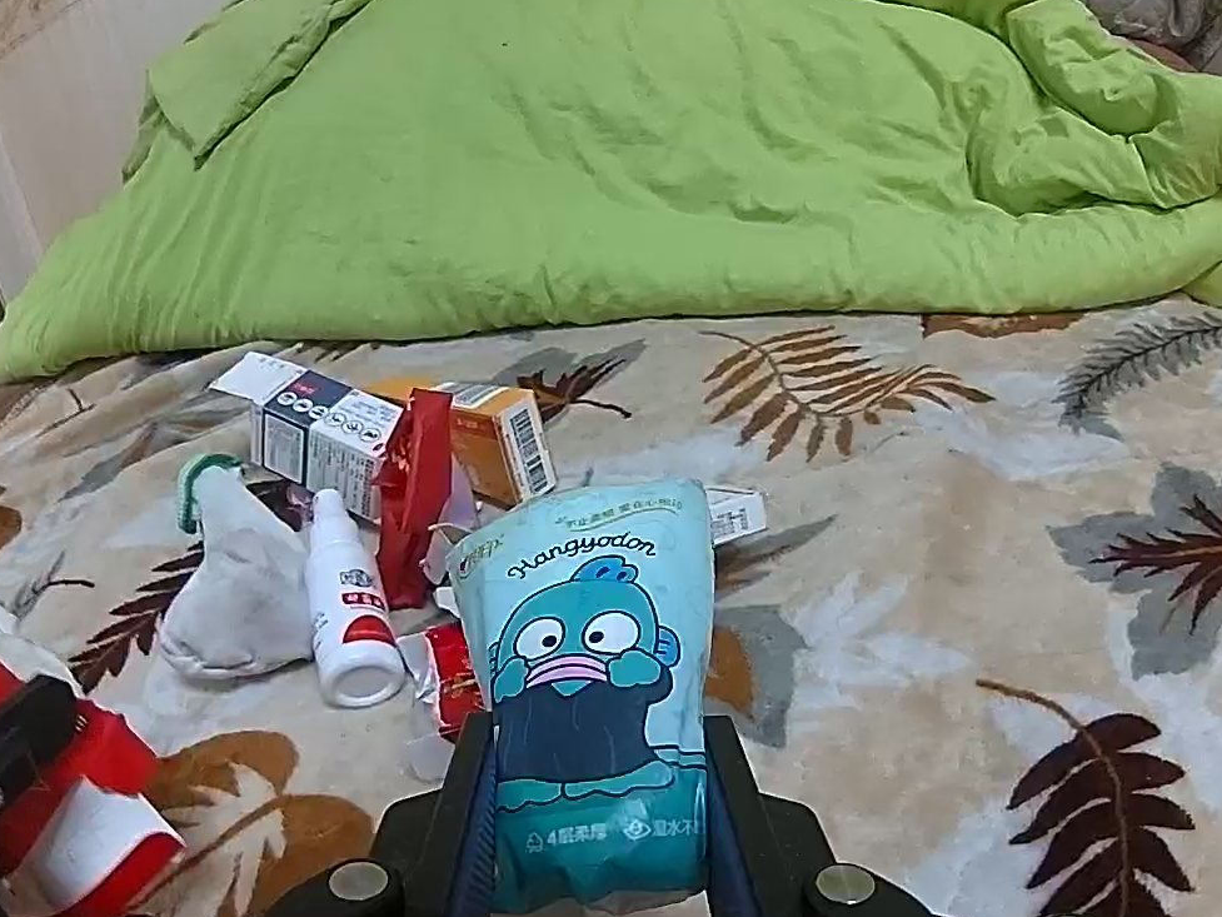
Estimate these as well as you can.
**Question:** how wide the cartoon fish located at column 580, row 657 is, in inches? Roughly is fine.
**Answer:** 1 inch

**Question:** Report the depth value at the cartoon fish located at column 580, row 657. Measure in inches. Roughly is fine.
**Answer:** 4 inches

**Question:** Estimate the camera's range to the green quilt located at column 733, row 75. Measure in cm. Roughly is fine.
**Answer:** 51 centimetres

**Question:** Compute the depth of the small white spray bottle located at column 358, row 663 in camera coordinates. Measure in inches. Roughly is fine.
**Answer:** 10 inches

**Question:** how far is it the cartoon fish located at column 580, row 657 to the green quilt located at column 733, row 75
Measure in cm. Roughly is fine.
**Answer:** 55 centimetres

